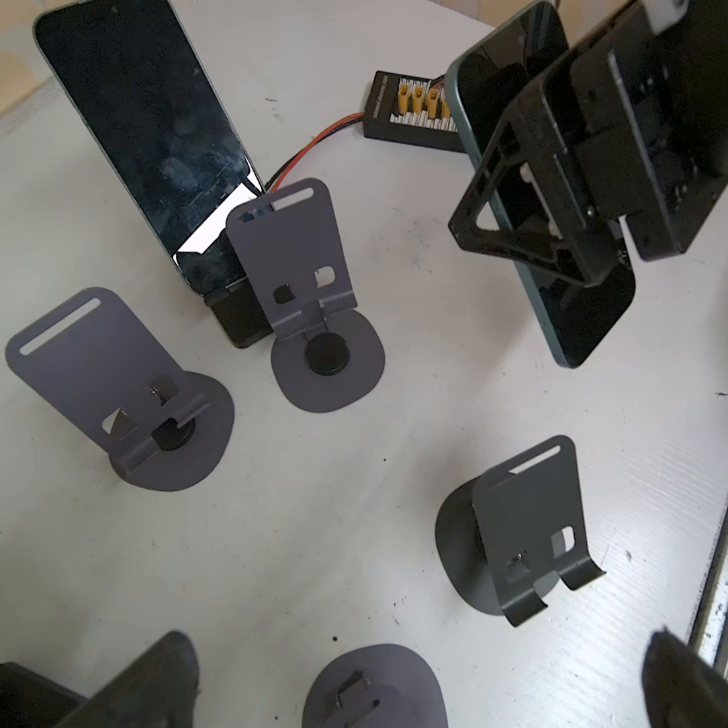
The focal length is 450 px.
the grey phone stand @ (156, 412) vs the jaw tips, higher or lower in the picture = higher
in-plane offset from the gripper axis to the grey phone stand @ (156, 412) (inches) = left by 6.1, down by 1.5
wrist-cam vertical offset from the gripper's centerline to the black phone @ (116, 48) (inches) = up by 5.4
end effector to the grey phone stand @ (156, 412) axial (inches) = 6.7
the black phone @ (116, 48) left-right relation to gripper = left
